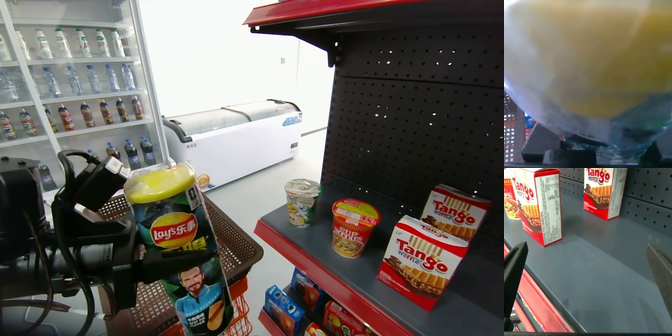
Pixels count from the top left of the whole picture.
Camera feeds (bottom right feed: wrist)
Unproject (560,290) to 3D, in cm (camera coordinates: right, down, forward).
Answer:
(-3.8, 5.4, 21.2)

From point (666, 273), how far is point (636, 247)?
204 mm

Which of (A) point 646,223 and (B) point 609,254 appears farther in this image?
(A) point 646,223

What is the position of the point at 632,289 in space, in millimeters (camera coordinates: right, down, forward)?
(61, 53, 219)

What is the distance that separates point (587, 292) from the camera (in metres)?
0.212

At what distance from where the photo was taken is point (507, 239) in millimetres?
297

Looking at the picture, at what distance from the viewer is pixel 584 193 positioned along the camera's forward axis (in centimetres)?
38.8

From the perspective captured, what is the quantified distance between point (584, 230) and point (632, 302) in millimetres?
182

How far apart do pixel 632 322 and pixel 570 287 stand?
90 millimetres

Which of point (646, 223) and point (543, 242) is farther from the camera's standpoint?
point (646, 223)

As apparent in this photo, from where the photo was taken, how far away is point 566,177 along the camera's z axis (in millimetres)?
472

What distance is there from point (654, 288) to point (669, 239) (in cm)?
14.8

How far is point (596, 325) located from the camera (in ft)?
0.585

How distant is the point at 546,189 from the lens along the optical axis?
225 millimetres

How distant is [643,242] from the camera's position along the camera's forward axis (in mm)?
311

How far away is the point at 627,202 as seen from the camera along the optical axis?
376 mm

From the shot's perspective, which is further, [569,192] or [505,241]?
[569,192]
